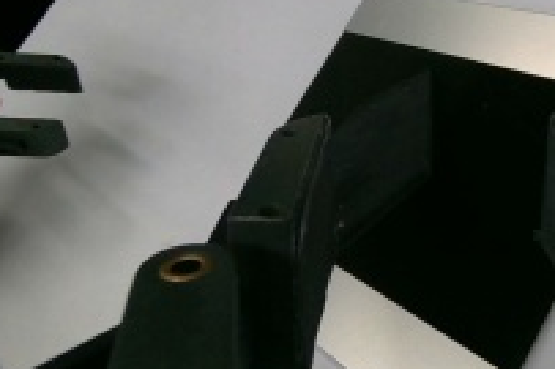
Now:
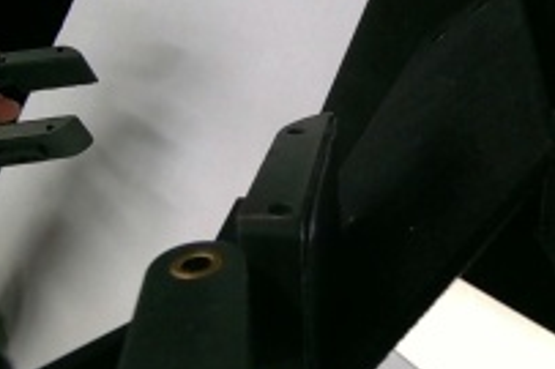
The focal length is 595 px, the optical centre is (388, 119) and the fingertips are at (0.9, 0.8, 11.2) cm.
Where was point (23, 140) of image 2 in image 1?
[8, 134]
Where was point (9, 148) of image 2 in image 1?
out of view
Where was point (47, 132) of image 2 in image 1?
[32, 130]
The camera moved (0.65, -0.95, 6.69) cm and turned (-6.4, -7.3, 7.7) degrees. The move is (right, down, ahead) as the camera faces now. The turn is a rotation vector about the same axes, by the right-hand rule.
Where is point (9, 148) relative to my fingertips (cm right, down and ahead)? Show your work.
Match in image 1: out of view, so can't triangulate
Depth: about 25.7 cm
Right of the camera = (x - centre x) * depth / focal length = (9 - 388) * 25.7 / 595 = -16.4 cm
Down from the camera = (y - centre y) * depth / focal length = (148 - 119) * 25.7 / 595 = 1.3 cm
Offset = (right, down, depth) - fingertips = (-16.4, 1.3, 25.7) - (0.9, 0.8, 11.2) = (-17.3, 0.5, 14.5) cm
Is that point where the fingertips would close? no
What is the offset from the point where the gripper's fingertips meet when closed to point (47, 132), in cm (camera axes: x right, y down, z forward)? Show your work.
Match in image 1: (32, 130)
Lens distortion: small
Without the rotation = (32, 130) rotated by (6.4, 7.3, -7.7) degrees = (128, 105)
Shift in x = 128 - 47 = 81 px
Pixels from centre = 128 - 388 = -260 px
Depth = (focal length * move right - pixels from centre * move ahead) / shift = (595 * 0.65 - (-260) * 6.69) / 81 = (386.75 - (-1739.4)) / 81 = 2126.15 / 81 = 26.2 cm
Right of the camera = (x - centre x) * depth / focal length = (47 - 388) * 26.2 / 595 = -15.0 cm
Down from the camera = (y - centre y) * depth / focal length = (132 - 119) * 26.2 / 595 = 0.6 cm
Offset = (right, down, depth) - fingertips = (-15.0, 0.6, 26.2) - (0.9, 0.8, 11.2) = (-15.9, -0.2, 15.0) cm
Is that point where the fingertips would close? no
